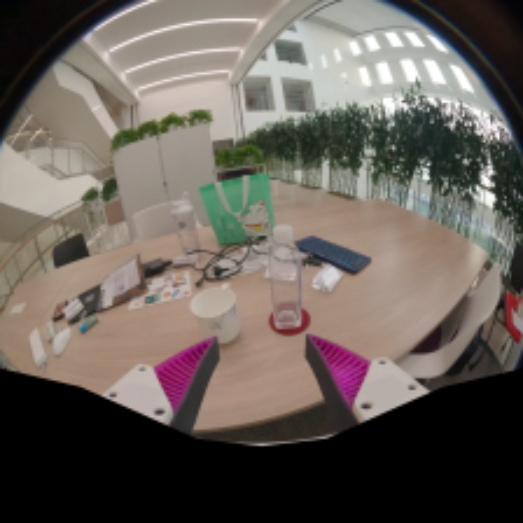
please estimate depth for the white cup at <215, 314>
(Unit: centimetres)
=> ~36.8 centimetres
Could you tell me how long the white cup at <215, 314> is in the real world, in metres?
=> ~0.105 metres
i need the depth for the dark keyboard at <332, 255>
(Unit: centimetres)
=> ~64.6 centimetres
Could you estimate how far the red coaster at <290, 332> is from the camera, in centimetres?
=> ~40.1 centimetres
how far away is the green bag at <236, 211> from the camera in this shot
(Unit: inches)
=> ~29.9 inches
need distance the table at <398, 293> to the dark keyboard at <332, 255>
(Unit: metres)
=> ~0.255 metres
